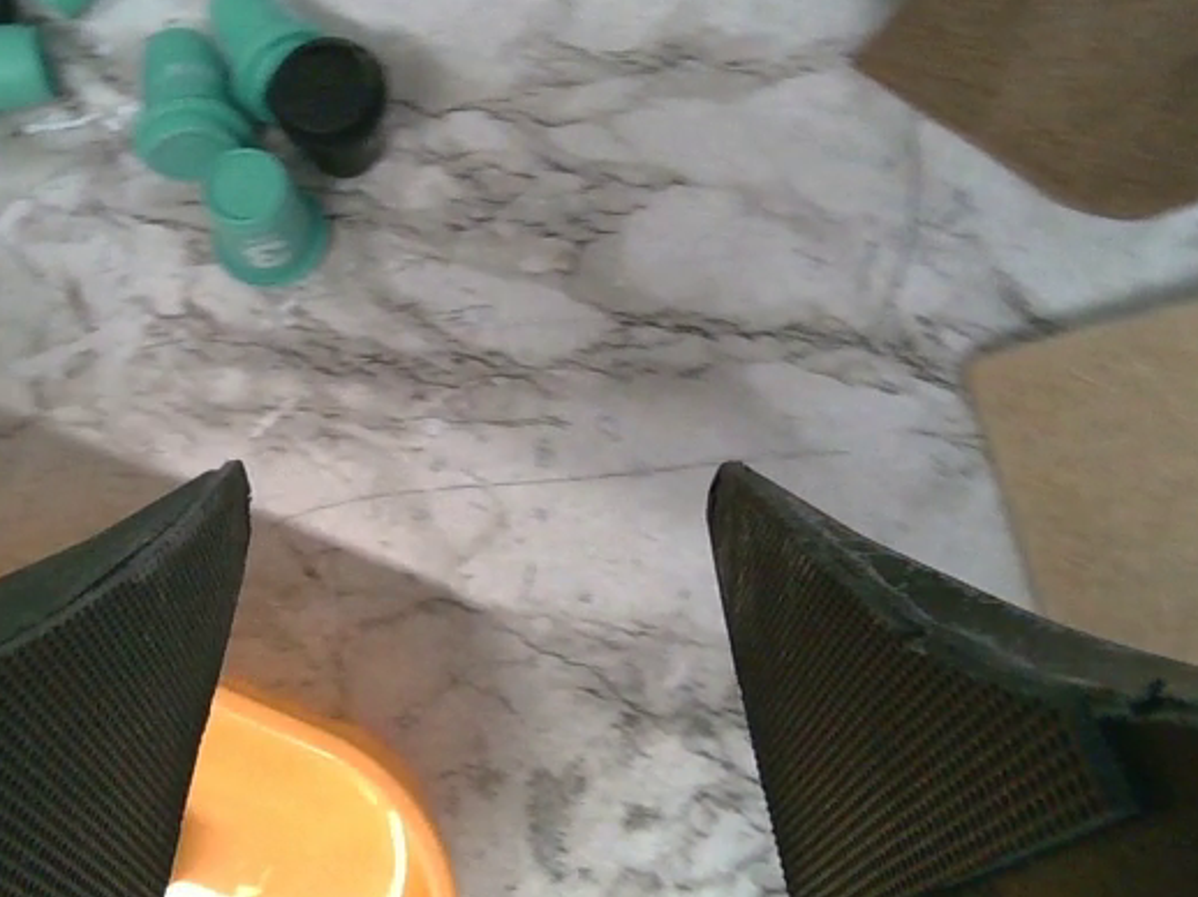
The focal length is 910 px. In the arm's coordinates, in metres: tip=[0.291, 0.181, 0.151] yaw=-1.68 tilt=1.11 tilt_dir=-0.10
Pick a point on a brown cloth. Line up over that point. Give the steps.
Brown cloth: at (1055, 38)
Spot straight below the gripper: (487, 545)
Gap right in the image ≈ 0.148 m
Gap up in the image ≈ 0.120 m
Image right, in the arm's axes = (cos(yaw), sin(yaw)) = (cos(-1.68), sin(-1.68)) = (-0.109, -0.994)
Image up, in the arm's axes = (-sin(yaw), cos(yaw)) = (0.994, -0.109)
Move = gap right × image right + gap up × image up = 0.148 × (-0.109, -0.994) + 0.120 × (0.994, -0.109) = (0.103, -0.160) m
Goal = tip + move = (0.291, 0.181) + (0.103, -0.160) = (0.394, 0.021) m
Distance to move = √(0.103² + (-0.160)²) = 0.190 m
Lined up already (within 0.02 m)? 0.190 ≥ 0.02, so no
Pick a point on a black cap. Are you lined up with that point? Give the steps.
Black cap: at (327, 91)
Spot straight below the gripper: (487, 545)
Gap right in the image ≈ -0.044 m
Gap up in the image ≈ 0.129 m
Image right, in the arm's axes = (cos(yaw), sin(yaw)) = (cos(-1.68), sin(-1.68)) = (-0.109, -0.994)
Image up, in the arm's axes = (-sin(yaw), cos(yaw)) = (0.994, -0.109)
Move = gap right × image right + gap up × image up = -0.044 × (-0.109, -0.994) + 0.129 × (0.994, -0.109) = (0.133, 0.030) m
Goal = tip + move = (0.291, 0.181) + (0.133, 0.030) = (0.424, 0.211) m
Distance to move = √(0.133² + 0.030²) = 0.136 m
Lined up (within 0.02 m)? 0.136 ≥ 0.02, so no
